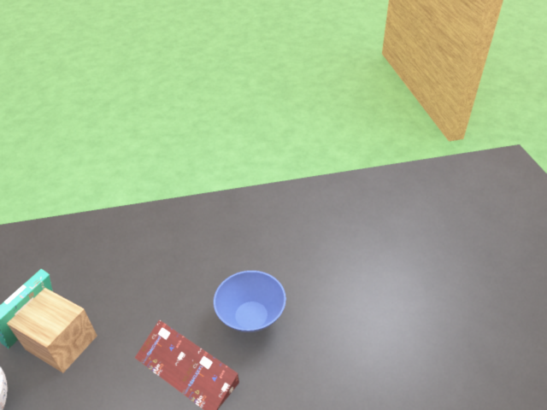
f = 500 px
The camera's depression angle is 44 deg.
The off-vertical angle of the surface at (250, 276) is 24 deg.
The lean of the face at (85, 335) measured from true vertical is 0 deg.
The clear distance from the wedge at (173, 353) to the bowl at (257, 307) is 4 cm.
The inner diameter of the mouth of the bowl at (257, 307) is 10 cm.
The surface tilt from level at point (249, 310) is 0 deg.
